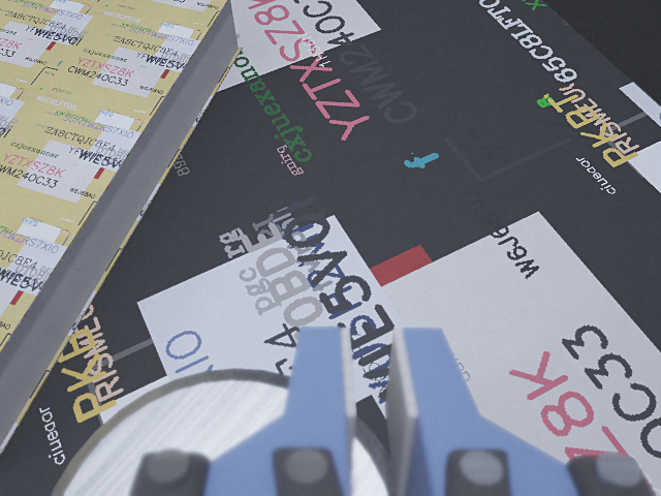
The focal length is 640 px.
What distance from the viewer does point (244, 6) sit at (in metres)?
0.362

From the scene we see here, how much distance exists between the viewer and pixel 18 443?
234mm

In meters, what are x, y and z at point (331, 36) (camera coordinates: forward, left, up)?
(0.348, 0.000, 0.114)

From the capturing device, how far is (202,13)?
30.4 cm

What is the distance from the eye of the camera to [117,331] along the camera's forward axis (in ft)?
0.844

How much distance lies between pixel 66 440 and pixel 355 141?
7.11 inches

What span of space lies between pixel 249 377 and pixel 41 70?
0.225 metres

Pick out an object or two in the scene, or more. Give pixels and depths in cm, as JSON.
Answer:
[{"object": "book", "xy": [13, 194], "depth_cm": 24.9}]

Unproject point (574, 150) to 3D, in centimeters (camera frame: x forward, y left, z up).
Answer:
(30.6, -11.5, 4.6)

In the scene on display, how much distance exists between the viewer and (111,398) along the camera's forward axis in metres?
0.243

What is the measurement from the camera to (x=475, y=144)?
0.308 metres

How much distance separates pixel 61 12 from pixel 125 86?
0.063 m

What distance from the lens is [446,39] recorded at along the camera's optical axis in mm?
346

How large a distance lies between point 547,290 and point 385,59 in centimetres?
15.0

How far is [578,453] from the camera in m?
0.232
